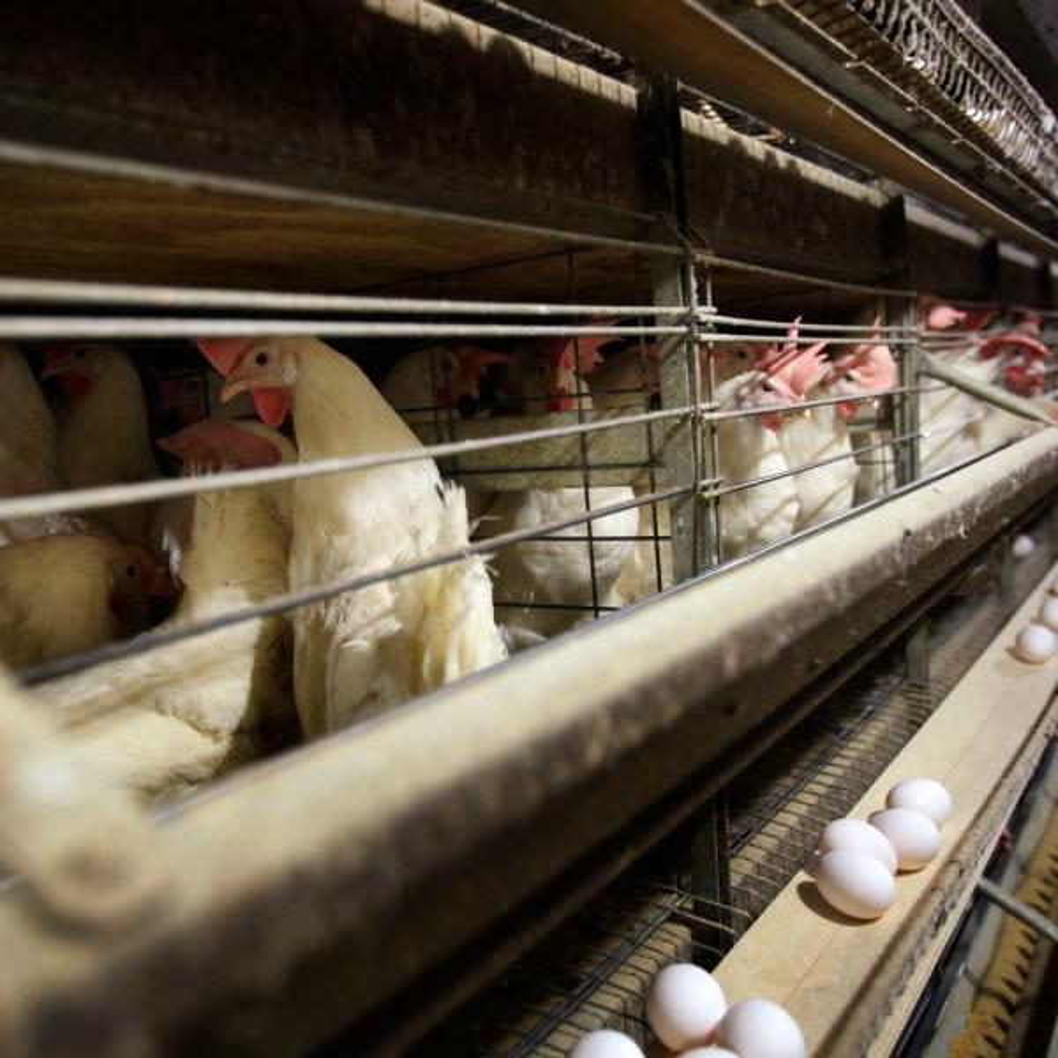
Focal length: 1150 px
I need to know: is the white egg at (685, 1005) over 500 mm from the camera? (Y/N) Y
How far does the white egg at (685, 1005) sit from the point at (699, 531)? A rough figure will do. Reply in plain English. Around 299 mm.
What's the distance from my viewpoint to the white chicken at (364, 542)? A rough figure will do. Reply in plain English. Roughly 763 mm from the viewpoint.
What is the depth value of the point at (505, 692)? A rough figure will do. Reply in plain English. The point at (505, 692) sits about 424 mm away.
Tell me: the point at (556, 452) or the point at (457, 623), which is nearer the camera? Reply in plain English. The point at (457, 623) is closer.
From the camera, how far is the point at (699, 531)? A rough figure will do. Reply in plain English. The depth is 782 mm.
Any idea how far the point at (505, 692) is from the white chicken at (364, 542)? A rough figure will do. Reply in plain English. It's about 357 mm.
